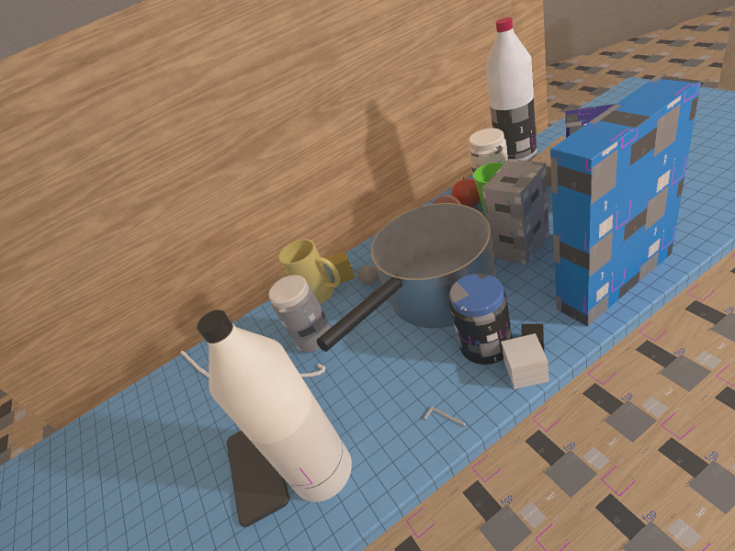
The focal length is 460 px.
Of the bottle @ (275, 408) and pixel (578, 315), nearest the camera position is the bottle @ (275, 408).
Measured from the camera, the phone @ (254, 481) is 0.65 m away.
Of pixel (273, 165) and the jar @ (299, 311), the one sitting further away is pixel (273, 165).
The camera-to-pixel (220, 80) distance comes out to 1.00 m.
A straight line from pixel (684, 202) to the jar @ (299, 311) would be 0.70 m long.
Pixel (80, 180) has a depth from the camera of 0.95 m.
